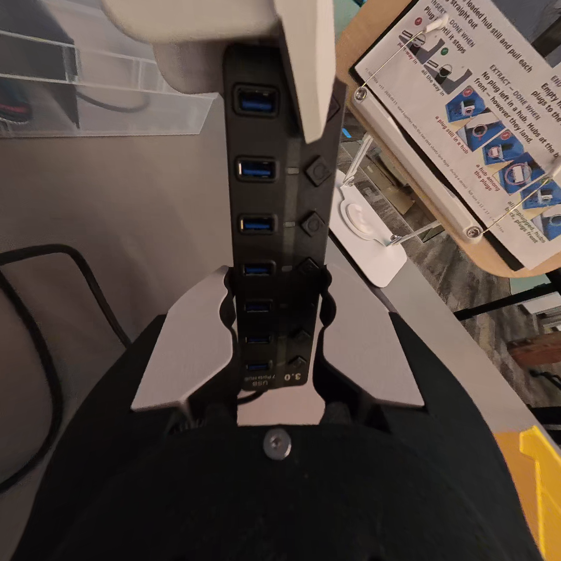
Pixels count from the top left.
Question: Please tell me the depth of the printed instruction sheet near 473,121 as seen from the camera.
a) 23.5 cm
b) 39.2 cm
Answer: a

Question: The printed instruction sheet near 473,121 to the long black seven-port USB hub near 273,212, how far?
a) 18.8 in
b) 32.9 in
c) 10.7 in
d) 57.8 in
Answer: c

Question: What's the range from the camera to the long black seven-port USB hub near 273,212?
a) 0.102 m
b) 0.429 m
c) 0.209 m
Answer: a

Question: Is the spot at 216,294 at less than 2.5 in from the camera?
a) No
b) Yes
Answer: a

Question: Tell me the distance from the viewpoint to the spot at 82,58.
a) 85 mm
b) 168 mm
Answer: b

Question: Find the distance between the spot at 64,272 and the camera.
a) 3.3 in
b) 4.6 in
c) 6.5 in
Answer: c

